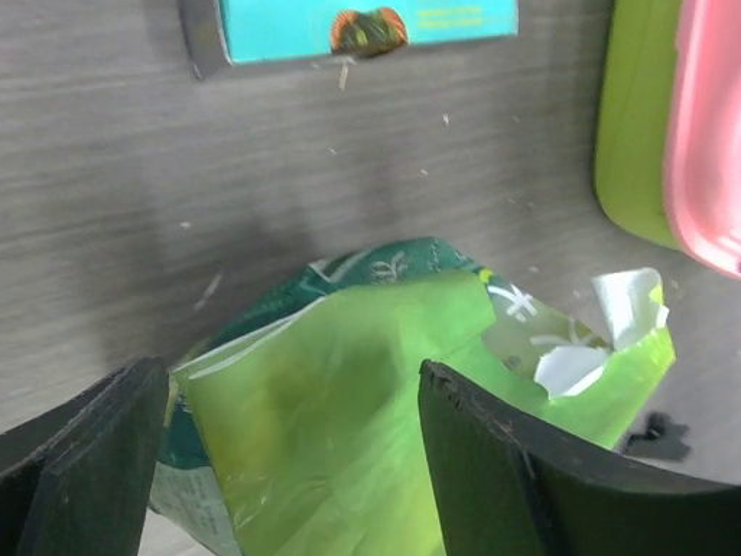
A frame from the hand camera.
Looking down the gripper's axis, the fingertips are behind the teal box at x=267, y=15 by 19.2 centimeters.
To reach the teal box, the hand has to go left.
